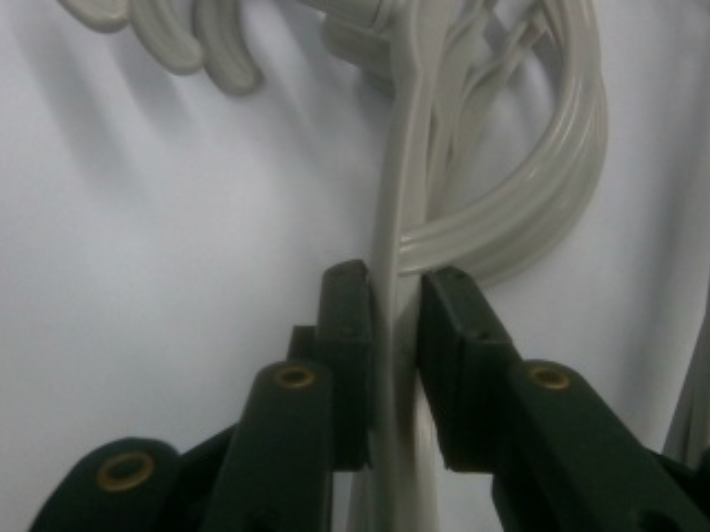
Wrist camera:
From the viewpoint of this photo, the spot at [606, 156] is 16.7 cm away.
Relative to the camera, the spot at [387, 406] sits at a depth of 8.4 cm.
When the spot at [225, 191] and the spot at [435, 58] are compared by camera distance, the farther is the spot at [225, 191].
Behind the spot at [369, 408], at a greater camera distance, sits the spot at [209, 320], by 5.2 cm.
